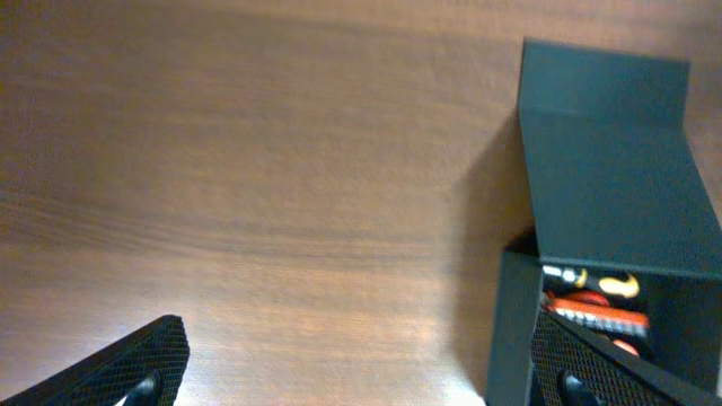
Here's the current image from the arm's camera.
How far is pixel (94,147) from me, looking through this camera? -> 39.7 cm
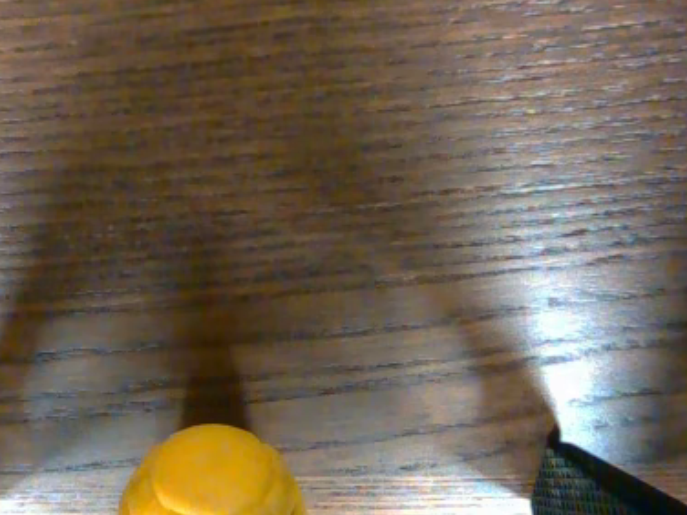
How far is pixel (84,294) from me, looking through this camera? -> 8.0 cm
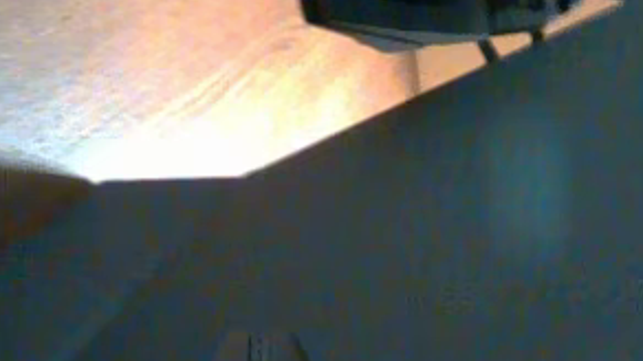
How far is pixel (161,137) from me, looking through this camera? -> 40.0 cm
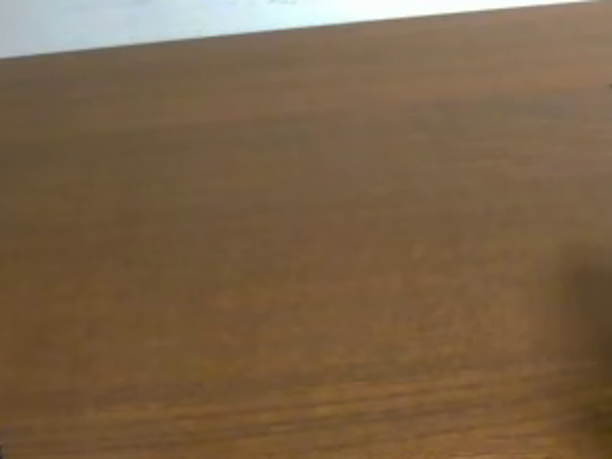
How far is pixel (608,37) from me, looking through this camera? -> 52.3 cm
